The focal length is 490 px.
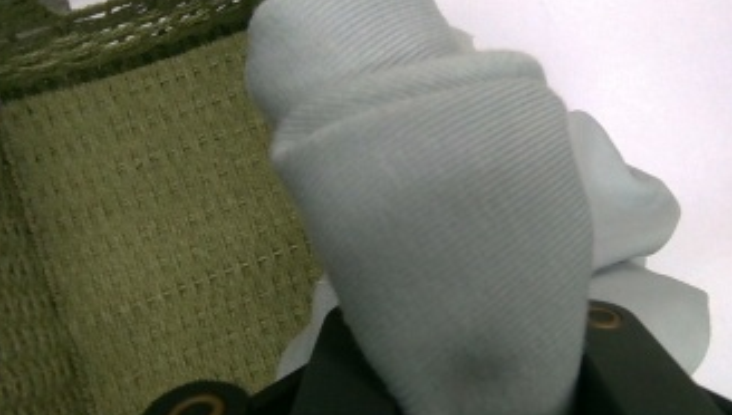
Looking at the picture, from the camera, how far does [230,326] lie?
0.37 meters

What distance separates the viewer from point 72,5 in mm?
391

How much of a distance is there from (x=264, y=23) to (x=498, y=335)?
0.175ft

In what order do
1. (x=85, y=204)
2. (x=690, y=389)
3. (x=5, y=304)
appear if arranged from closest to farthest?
1. (x=690, y=389)
2. (x=5, y=304)
3. (x=85, y=204)

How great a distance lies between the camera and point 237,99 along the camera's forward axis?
38.4 centimetres

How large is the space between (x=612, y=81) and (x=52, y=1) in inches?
16.06

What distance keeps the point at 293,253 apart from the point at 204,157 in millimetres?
100

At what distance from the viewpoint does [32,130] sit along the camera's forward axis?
0.38 meters

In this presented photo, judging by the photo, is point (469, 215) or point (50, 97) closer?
point (469, 215)

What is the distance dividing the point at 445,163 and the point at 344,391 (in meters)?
0.03

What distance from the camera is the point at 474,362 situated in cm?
6.4

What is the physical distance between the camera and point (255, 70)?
72 mm

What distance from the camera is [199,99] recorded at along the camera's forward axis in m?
0.38

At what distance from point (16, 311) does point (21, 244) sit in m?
0.05

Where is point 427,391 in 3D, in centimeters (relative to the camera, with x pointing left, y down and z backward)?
(-0.8, 2.5, -6.5)

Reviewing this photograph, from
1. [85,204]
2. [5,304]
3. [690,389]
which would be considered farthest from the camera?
[85,204]

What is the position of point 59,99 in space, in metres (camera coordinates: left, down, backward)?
(0.230, -0.082, -0.384)

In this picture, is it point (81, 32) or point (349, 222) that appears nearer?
point (349, 222)

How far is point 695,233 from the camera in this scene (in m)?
0.39

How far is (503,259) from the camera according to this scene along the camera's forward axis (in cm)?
6.1

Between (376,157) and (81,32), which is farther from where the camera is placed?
(81,32)

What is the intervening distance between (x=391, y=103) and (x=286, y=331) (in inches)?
13.16

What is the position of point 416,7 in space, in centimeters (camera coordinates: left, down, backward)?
(-0.7, -2.9, -7.0)
